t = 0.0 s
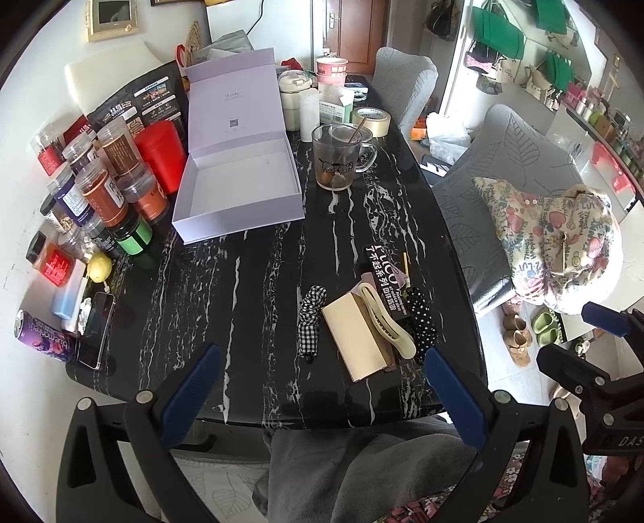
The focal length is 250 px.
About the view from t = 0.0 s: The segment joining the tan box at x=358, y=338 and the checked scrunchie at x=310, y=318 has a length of 6.8 cm.
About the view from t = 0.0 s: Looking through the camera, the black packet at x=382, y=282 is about 32.1 cm away.
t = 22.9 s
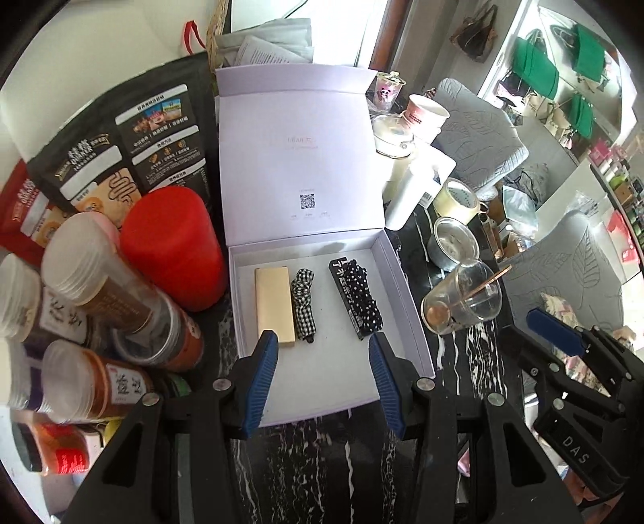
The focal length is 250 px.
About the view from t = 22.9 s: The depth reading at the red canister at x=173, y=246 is 19.8 cm.
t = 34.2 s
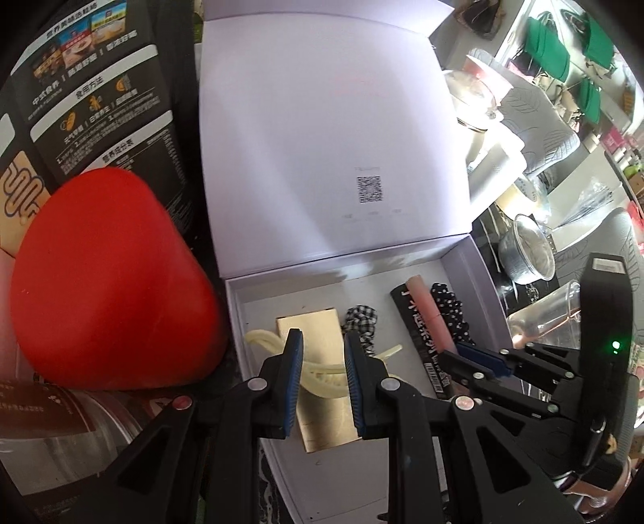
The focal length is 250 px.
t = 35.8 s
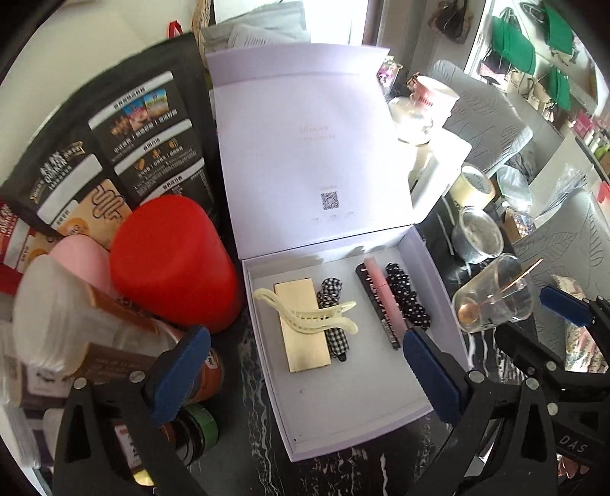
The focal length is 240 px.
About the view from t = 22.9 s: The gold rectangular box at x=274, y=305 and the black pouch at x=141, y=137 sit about 25.6 cm from each other.
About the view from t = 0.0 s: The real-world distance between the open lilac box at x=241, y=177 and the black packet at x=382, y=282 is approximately 36.0 cm.
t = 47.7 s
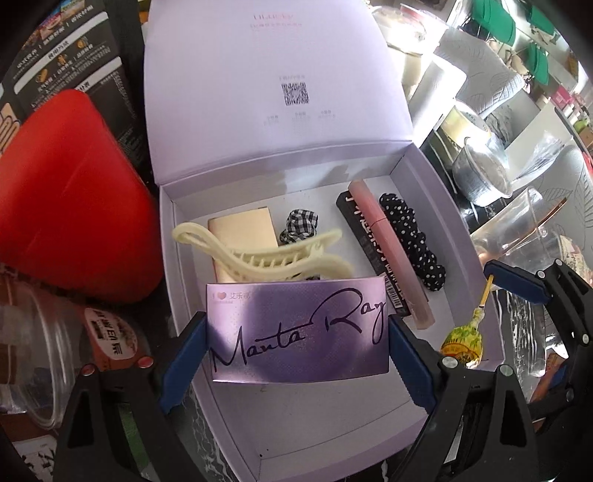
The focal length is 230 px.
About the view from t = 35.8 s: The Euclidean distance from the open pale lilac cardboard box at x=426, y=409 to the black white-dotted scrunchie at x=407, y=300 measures 13.9 cm.
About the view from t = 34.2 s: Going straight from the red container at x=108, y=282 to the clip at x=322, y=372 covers 12.4 cm.
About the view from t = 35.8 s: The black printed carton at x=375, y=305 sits 27.9 cm from the camera.
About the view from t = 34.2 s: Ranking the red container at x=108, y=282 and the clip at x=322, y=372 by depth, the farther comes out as the clip.
